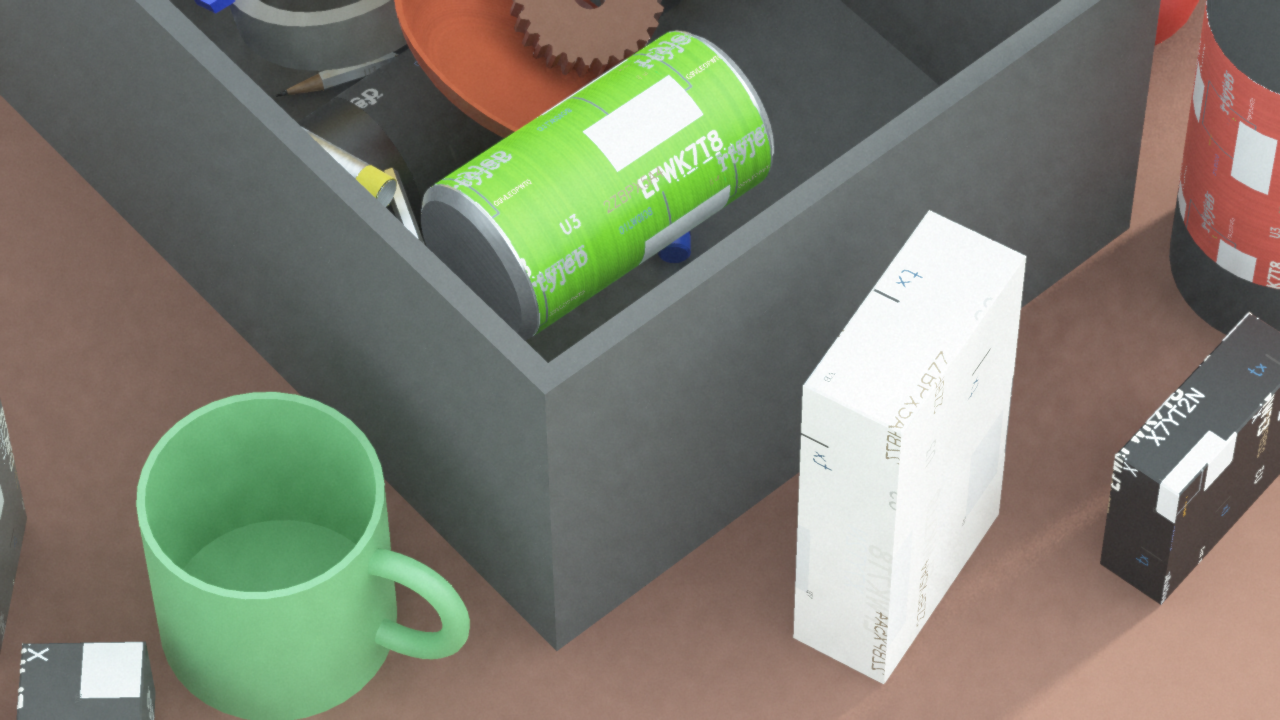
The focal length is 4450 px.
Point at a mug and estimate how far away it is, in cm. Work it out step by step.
Location: (272, 530)
Edge pixels: (213, 402), (345, 700)
Size in the image = sqrt((345 - 213)**2 + (700 - 402)**2) = 326 px
Actual size ~ 12.2 cm
Depth = focal length * actual size / size in the image = 4450 * 12.2 / 326 = 166.5 cm
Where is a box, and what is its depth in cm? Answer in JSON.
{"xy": [905, 444], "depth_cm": 153.0}
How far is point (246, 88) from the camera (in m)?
1.605
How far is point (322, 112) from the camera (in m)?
1.741
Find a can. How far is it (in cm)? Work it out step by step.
Location: (601, 181)
Edge pixels: (459, 276), (748, 81)
Size in the image = sqrt((748 - 459)**2 + (276 - 81)**2) = 349 px
Actual size ~ 12.9 cm
Depth = focal length * actual size / size in the image = 4450 * 12.9 / 349 = 164.5 cm
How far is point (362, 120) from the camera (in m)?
1.732
